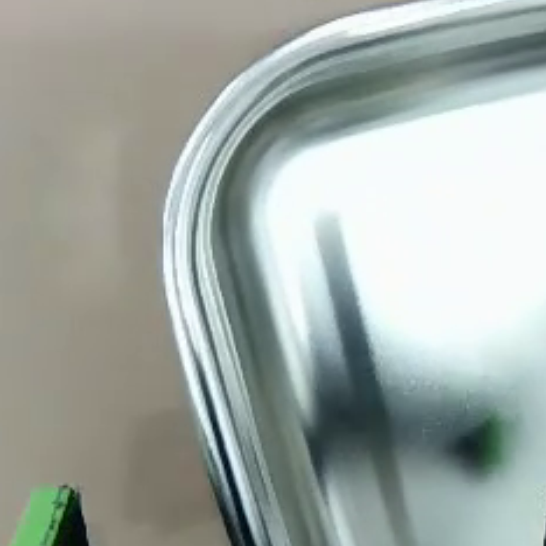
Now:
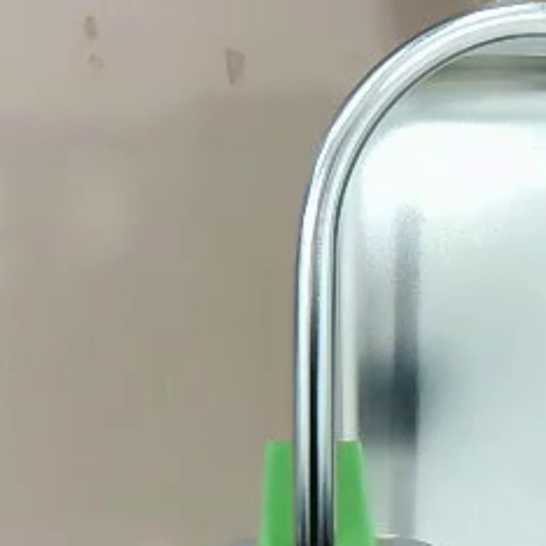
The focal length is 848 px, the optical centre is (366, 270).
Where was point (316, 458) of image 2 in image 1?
moved
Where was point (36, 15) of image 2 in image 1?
out of view
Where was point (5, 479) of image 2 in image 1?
out of view
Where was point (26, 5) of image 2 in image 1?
out of view
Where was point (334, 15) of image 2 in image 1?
out of view
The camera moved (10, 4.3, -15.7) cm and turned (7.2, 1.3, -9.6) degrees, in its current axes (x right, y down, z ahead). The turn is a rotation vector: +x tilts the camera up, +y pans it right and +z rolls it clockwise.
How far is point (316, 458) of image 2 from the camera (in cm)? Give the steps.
In image 1: it moved, so can't triangulate
Depth by eye ≈ 12.4 cm
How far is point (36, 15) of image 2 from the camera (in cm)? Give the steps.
In image 1: out of view, so can't triangulate
Depth by eye ≈ 30.9 cm
